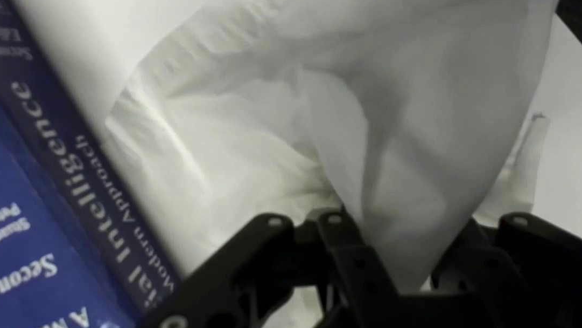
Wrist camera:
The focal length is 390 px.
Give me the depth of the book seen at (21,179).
13.4 centimetres.
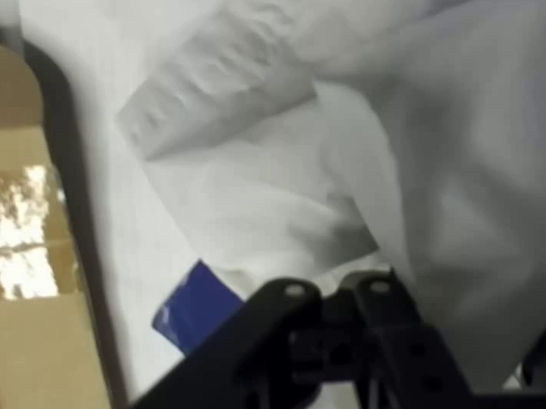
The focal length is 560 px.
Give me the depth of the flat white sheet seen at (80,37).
19.4 centimetres.
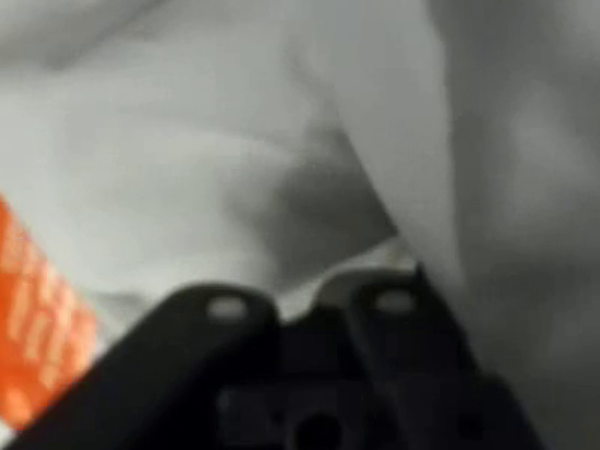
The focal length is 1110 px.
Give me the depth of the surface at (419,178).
13.5 centimetres.
